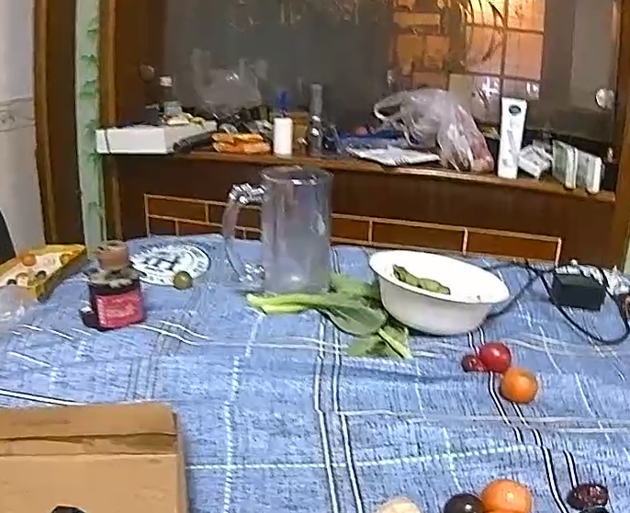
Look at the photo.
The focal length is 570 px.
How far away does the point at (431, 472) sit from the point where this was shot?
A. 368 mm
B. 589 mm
A.
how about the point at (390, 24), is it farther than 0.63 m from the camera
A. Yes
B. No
A.
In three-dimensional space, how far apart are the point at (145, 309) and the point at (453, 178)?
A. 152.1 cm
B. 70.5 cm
B.
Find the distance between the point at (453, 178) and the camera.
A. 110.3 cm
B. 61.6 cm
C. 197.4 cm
A.
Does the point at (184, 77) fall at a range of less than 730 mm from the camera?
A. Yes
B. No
B.
